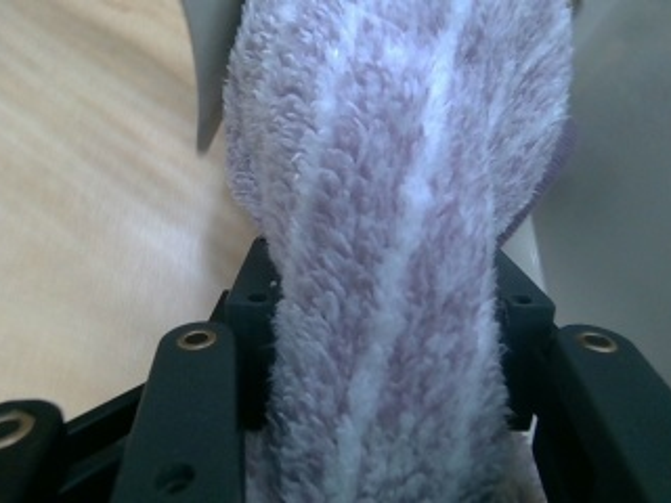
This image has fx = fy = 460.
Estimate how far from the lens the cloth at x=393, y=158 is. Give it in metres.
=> 0.067 metres
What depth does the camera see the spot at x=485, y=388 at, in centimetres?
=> 6.7 centimetres
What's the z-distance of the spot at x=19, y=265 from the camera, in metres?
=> 0.111 metres
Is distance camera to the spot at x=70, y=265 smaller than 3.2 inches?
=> No
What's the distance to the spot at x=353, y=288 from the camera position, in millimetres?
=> 65 millimetres
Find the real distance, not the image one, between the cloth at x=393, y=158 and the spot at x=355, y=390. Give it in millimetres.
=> 34 millimetres
